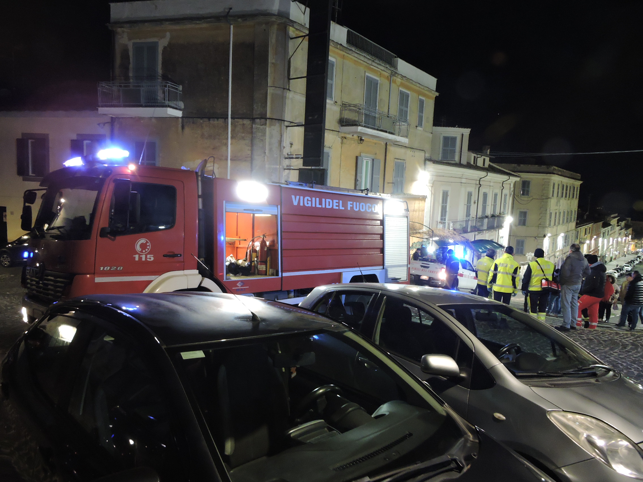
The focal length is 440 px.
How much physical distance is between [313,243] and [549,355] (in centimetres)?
575

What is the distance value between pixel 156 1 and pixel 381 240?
11602mm

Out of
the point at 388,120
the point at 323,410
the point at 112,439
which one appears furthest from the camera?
the point at 388,120

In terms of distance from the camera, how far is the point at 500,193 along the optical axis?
3384 centimetres

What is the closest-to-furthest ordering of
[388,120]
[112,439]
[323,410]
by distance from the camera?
[112,439], [323,410], [388,120]

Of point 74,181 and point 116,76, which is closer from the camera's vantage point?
point 74,181

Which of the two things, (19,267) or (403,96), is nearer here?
(19,267)

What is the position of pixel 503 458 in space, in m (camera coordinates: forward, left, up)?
(2.06, -0.84, -1.01)

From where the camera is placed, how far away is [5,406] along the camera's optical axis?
2.41m

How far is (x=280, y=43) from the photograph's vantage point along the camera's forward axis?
48.1 ft

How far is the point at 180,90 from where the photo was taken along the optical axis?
15352 mm

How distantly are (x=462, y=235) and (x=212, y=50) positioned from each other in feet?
57.4

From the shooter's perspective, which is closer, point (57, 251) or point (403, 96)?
point (57, 251)

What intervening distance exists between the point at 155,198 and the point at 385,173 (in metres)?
15.1

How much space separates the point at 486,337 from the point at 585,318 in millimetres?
7180

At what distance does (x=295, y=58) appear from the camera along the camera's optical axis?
49.5 feet

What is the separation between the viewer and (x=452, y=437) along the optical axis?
221 centimetres

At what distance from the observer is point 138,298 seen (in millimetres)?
2600

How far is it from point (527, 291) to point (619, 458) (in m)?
7.46

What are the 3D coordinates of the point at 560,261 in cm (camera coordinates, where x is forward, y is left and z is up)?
(4988, -2688, -227)

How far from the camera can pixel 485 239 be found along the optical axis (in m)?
31.2

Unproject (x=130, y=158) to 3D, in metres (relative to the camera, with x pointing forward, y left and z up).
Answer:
(15.80, 6.78, 2.93)

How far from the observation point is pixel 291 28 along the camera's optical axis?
14.8 meters
